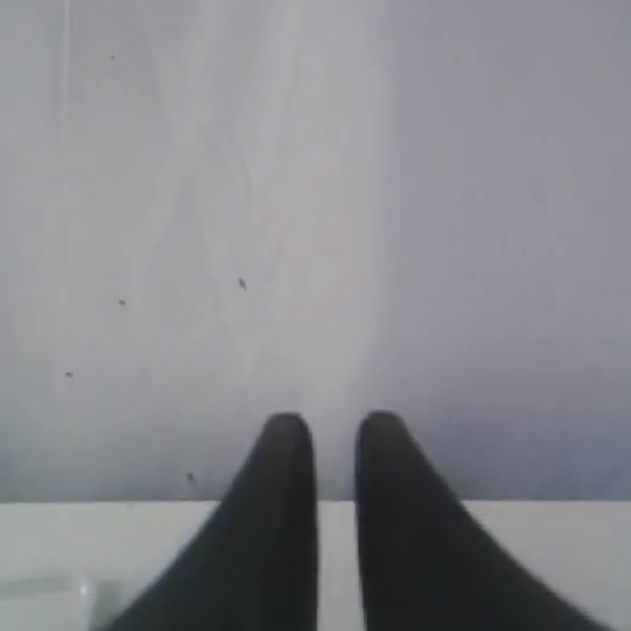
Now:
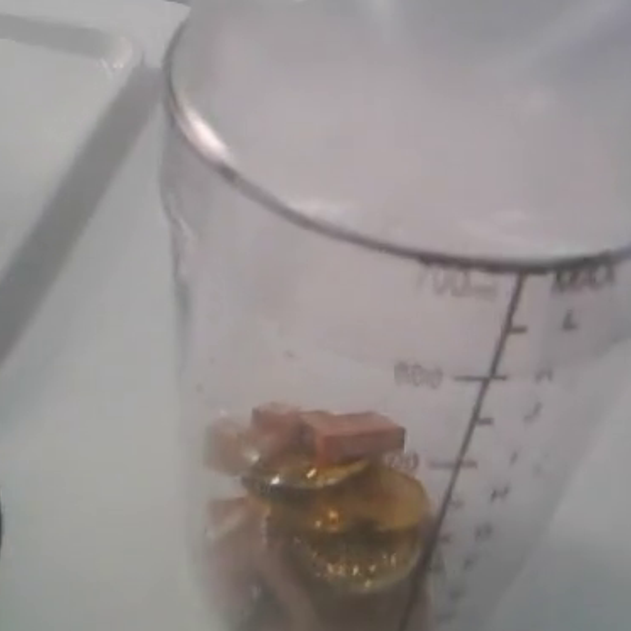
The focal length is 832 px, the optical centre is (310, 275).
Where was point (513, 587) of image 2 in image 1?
out of view
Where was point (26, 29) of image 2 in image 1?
[13, 584]
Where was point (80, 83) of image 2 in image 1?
[61, 623]
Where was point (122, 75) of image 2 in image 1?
[89, 601]
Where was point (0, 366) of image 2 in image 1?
out of view
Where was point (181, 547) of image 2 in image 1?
out of view
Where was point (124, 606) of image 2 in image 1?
out of view
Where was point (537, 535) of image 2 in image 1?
out of view
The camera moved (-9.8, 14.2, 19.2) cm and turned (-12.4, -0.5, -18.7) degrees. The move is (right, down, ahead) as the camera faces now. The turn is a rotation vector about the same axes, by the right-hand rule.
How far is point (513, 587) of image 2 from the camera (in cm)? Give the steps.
In image 1: out of view, so can't triangulate
Depth ~ 24.3 cm
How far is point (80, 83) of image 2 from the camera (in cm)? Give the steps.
In image 1: (61, 623)
Lens distortion: small
With the camera's turn undone = (61, 623) rotated by (12.4, 0.5, 18.7) degrees = (17, 339)
Shift in y = 339 - 83 = 256 px
Pixels from centre = 339 - 275 = 64 px
Depth = (focal length * move down - pixels from centre * move ahead) / shift = (832 * 14.2 - 64 * 19.2) / 256 = (11814.4 - 1228.8) / 256 = 10585.6 / 256 = 41.4 cm
